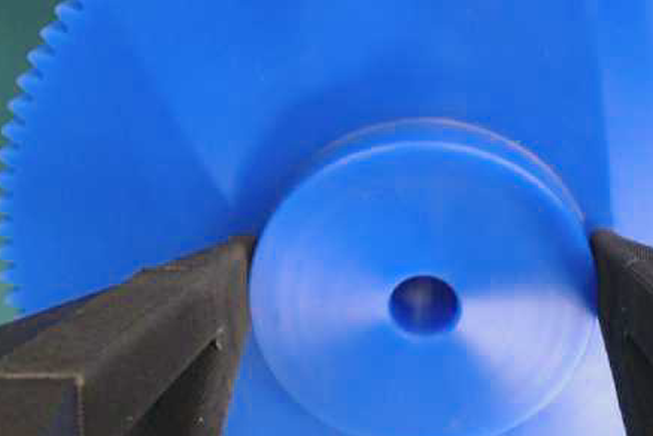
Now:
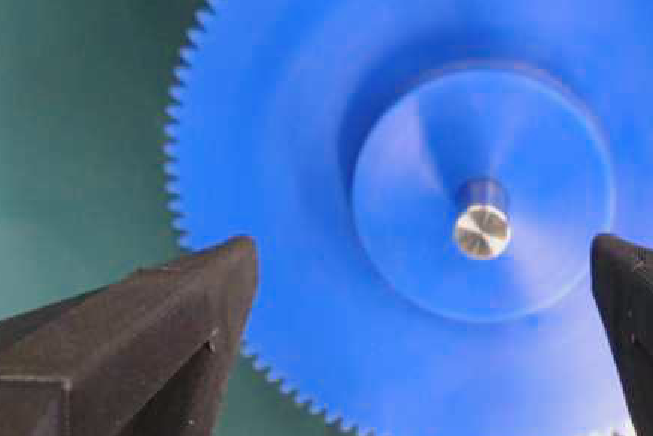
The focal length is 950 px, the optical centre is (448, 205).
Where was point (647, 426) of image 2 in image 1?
on the gripper
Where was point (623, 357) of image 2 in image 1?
on the gripper
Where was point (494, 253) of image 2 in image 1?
moved
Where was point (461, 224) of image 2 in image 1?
moved
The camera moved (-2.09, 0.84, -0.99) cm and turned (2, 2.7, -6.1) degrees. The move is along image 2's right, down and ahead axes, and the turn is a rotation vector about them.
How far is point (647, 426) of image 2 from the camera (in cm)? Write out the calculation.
In image 1: it moves with the camera, so can't triangulate
Estimated depth ≈ 13.6 cm
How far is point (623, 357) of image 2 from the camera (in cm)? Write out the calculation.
In image 1: it moves with the camera, so can't triangulate
Estimated depth ≈ 14.6 cm
